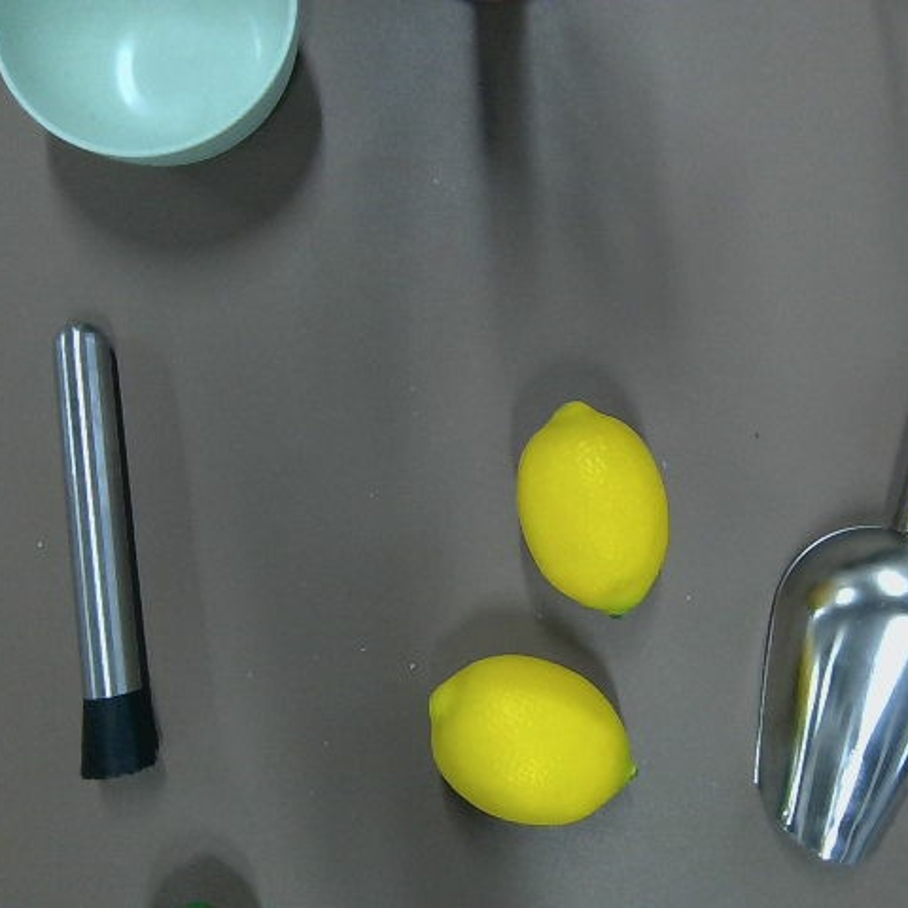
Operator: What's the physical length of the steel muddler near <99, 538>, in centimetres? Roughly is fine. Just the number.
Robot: 20
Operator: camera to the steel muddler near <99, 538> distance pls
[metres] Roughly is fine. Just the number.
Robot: 0.40
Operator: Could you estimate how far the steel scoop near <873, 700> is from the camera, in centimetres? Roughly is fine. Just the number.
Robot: 38
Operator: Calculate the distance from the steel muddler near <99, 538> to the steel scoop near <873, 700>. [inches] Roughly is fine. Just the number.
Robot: 14
